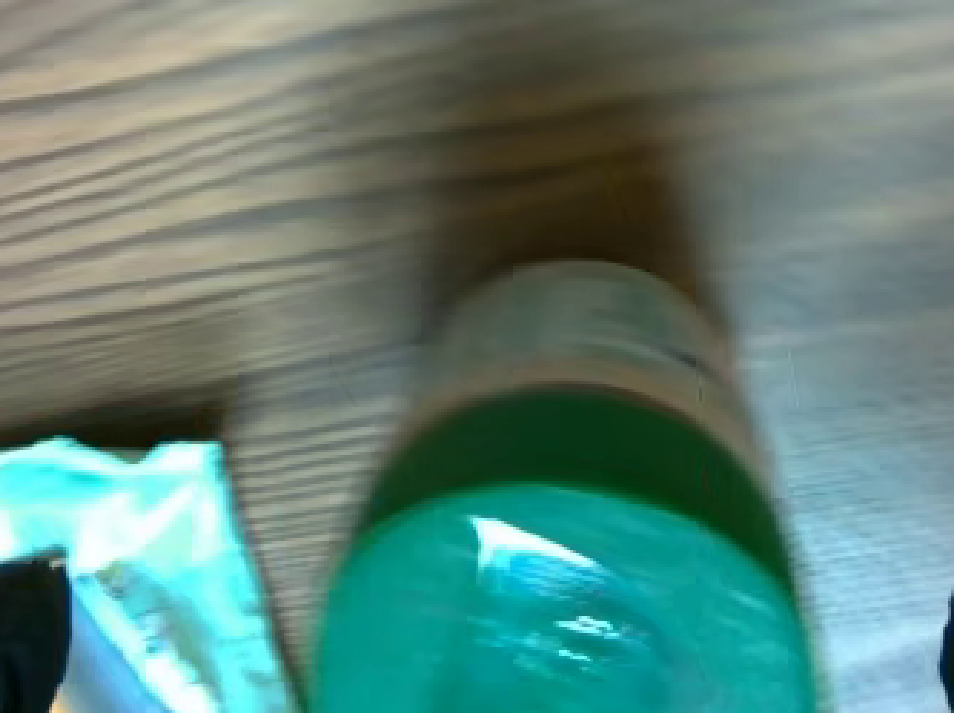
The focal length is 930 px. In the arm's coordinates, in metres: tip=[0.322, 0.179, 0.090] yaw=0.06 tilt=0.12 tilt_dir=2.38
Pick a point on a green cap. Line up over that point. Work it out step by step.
Green cap: at (565, 597)
Where the gripper would land: (506, 591)
Error right in the picture ~ 0.006 m
Error up in the picture ~ 0.000 m
Picture right, in the arm's axes = (cos(yaw), sin(yaw)) = (cos(0.06), sin(0.06)) = (0.998, 0.060)
Picture up, in the arm's axes = (-sin(yaw), cos(yaw)) = (-0.060, 0.998)
Move = error right * picture right + error up * picture up = 0.006 * (0.998, 0.060) + 0.000 * (-0.060, 0.998) = (0.006, 0.000) m
Goal = tip + move = (0.322, 0.179) + (0.006, 0.000) = (0.328, 0.179) m
Length of the move = sqrt(0.006**2 + 0.000**2) = 0.006 m
Lined up before the move (within 0.02 m)? 0.006 < 0.02, so yes
